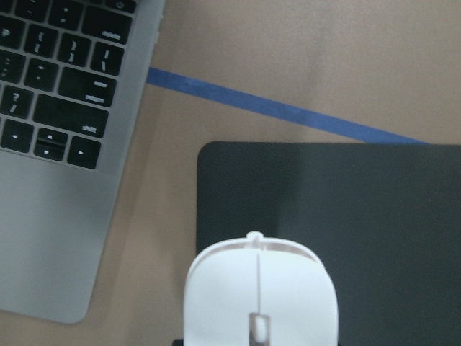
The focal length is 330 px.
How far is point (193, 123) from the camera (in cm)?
20.4
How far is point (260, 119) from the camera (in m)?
0.21
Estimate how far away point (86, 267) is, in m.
0.20
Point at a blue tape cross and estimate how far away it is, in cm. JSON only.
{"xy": [162, 78], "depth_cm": 20.1}
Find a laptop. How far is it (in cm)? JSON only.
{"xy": [75, 55], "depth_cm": 19.2}
